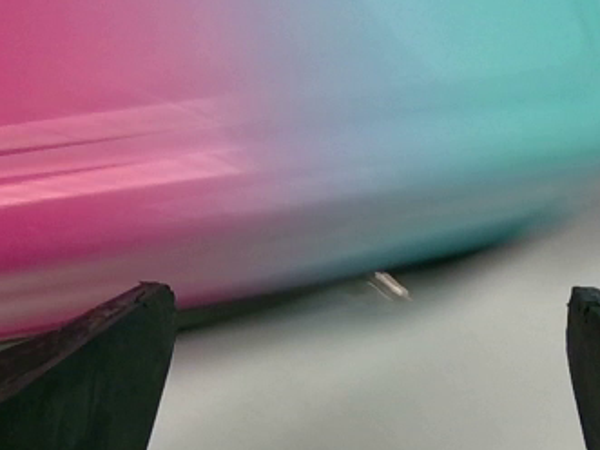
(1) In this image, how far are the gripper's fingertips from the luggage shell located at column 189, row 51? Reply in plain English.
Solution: Estimated at 84 mm.
